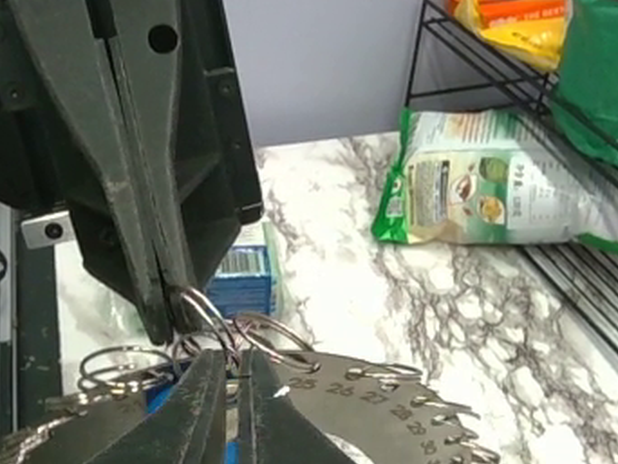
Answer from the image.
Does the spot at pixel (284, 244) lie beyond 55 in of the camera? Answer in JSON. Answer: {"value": false}
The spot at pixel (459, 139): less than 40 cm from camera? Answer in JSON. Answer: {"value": false}
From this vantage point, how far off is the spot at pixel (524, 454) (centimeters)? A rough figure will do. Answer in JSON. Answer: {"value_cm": 53}
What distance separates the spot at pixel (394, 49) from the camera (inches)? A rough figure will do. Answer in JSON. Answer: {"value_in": 33}
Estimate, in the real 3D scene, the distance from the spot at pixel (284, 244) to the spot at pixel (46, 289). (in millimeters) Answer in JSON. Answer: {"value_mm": 228}
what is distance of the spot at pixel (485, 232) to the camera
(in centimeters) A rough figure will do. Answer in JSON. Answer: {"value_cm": 68}
